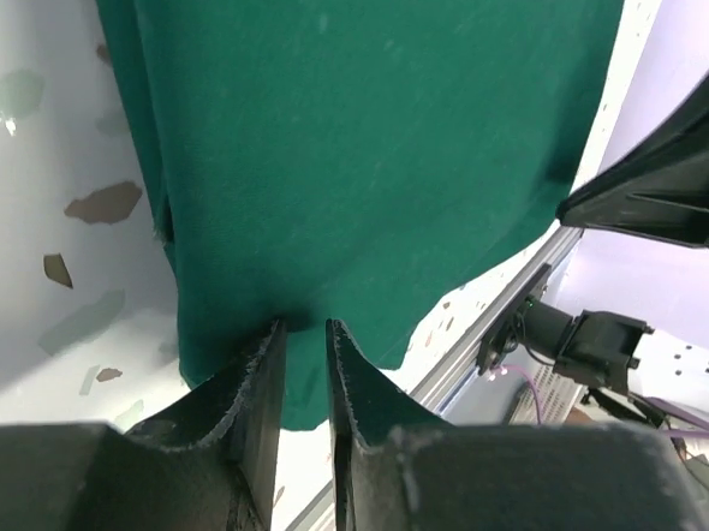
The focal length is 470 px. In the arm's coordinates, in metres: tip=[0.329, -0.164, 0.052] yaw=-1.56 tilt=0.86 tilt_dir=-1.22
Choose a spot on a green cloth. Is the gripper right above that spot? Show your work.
Green cloth: at (361, 125)
Going straight down, the gripper lands at: (273, 301)
Offset right in the image ≈ 0.049 m
Offset up in the image ≈ 0.047 m
Image right, in the arm's axes = (cos(yaw), sin(yaw)) = (cos(-1.56), sin(-1.56)) = (0.011, -1.000)
Image up, in the arm's axes = (-sin(yaw), cos(yaw)) = (1.000, 0.011)
Move = offset right · image right + offset up · image up = 0.049 · (0.011, -1.000) + 0.047 · (1.000, 0.011) = (0.048, -0.048) m
Goal = tip + move = (0.329, -0.164) + (0.048, -0.048) = (0.377, -0.212) m
Length of the move = √(0.048² + (-0.048)²) = 0.068 m
Lined up (within 0.02 m)? 0.068 ≥ 0.02, so no
